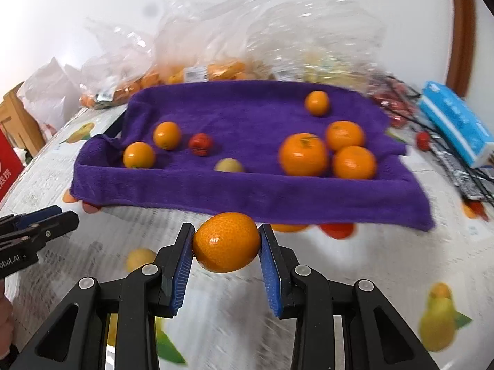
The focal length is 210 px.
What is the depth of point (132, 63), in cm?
29.9
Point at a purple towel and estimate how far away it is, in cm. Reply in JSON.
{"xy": [250, 189], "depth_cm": 15.8}
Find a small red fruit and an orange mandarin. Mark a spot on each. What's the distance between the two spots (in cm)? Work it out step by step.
Small red fruit: at (200, 145), depth ≈ 21.9 cm
Orange mandarin: at (226, 242), depth ≈ 10.1 cm
Gap across the image ≈ 6.9 cm
Depth gap = 21.9 - 10.1 = 11.8 cm
Total distance = √(gap across the image² + depth gap²) = √(6.9² + 11.8²) = 13.7 cm
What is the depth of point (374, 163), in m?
0.16
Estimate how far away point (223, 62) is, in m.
0.35
